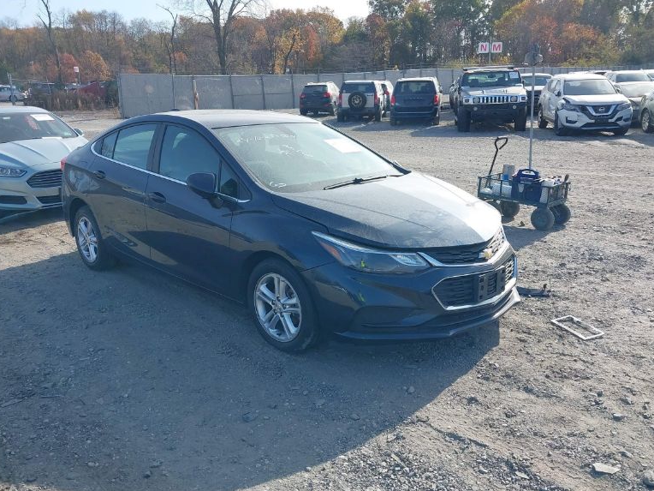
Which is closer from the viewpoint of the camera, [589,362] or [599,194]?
[589,362]

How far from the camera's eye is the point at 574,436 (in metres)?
3.40

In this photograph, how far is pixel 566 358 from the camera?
4.29m

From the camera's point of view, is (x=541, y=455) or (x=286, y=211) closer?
(x=541, y=455)

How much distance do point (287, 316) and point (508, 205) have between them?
4819mm

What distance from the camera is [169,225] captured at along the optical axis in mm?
5164

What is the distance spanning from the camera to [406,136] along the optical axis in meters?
19.8

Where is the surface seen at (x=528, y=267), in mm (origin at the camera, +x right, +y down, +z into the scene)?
(2076, 229, 6248)

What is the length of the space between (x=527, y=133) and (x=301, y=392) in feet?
56.5

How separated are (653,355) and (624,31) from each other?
245 ft

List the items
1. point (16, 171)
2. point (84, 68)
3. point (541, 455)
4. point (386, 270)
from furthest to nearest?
point (84, 68) > point (16, 171) > point (386, 270) > point (541, 455)

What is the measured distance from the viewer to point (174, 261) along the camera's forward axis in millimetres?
5213

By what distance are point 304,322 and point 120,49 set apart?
81.2 m

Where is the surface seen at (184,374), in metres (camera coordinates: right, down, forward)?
(-1.00, 0.90, 4.24)

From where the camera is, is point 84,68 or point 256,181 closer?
point 256,181

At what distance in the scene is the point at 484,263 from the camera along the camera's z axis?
4.24 metres

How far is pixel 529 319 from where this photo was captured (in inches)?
196

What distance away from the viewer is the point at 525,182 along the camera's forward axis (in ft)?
24.5

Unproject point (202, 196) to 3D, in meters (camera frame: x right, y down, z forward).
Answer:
(-0.99, -0.39, 4.80)

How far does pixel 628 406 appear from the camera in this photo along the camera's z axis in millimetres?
3674

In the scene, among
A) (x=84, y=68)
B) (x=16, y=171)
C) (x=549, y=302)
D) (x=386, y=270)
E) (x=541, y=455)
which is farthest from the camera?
(x=84, y=68)

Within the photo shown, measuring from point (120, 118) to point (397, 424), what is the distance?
32.1m

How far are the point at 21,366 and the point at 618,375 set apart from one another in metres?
4.18
